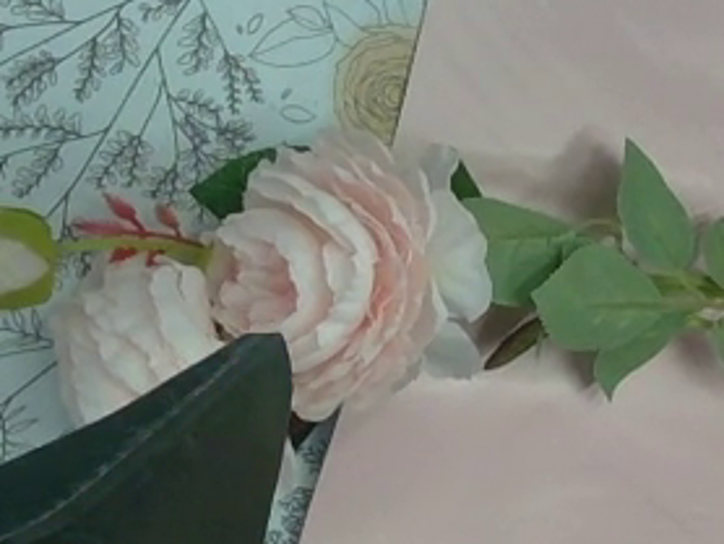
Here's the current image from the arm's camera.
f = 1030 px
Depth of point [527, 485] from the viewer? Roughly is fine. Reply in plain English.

Around 345 mm.

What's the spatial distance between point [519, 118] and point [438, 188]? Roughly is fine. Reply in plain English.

About 75 mm.

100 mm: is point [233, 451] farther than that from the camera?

yes

